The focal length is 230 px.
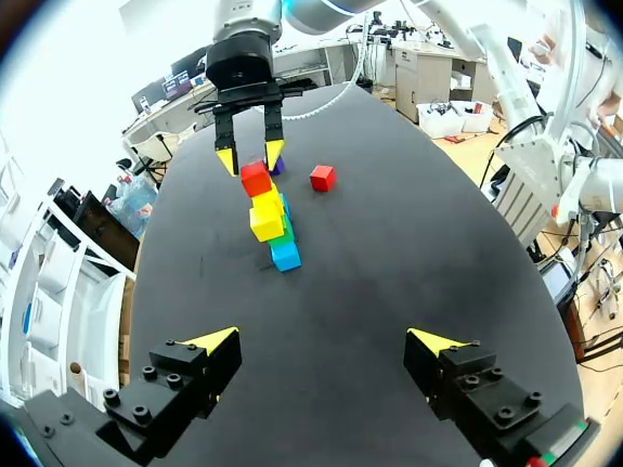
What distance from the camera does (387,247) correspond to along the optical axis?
0.30 meters

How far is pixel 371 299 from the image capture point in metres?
0.26

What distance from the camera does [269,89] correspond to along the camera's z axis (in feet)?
0.76

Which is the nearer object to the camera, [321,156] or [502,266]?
[502,266]

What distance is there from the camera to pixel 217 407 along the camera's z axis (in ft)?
0.69

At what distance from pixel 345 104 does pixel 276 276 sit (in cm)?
54.6

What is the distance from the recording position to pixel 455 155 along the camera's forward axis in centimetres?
150.5

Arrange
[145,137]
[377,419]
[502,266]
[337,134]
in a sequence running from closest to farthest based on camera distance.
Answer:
[377,419]
[502,266]
[337,134]
[145,137]

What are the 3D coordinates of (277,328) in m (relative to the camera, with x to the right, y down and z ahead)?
(-0.043, 0.117, 0.263)

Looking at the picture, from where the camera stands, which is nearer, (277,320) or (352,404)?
(352,404)

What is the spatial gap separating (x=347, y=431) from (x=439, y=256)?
0.818 feet

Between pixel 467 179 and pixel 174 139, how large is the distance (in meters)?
2.03

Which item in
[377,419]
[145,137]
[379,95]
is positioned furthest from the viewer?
[145,137]

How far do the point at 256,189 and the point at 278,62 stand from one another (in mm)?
2831

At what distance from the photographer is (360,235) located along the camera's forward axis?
12.55 inches

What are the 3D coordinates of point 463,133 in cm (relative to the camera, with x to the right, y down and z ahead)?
(143.2, -99.2, 168.4)

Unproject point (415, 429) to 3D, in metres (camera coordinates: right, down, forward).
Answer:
(0.110, 0.208, 0.156)

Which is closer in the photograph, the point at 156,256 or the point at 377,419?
the point at 377,419

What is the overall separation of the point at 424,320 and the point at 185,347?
0.25 meters

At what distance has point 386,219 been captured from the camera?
1.073 feet

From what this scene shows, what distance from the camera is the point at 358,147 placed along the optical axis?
44.6 centimetres

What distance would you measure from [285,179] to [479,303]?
1.258 ft

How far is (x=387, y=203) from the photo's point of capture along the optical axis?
34.5 cm
